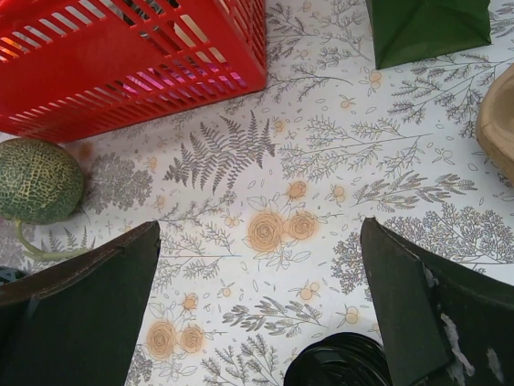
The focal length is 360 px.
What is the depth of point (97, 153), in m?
0.534
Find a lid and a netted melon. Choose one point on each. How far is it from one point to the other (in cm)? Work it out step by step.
Lid: at (342, 366), depth ≈ 27.7 cm
Netted melon: at (30, 181), depth ≈ 42.6 cm
Gap across the image ≈ 37.0 cm
Depth gap = 42.6 - 27.7 = 14.9 cm
Distance = sqrt(gap across the image^2 + depth gap^2) = sqrt(37.0^2 + 14.9^2) = 39.9 cm
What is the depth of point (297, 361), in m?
0.283
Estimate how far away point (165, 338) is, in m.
0.400
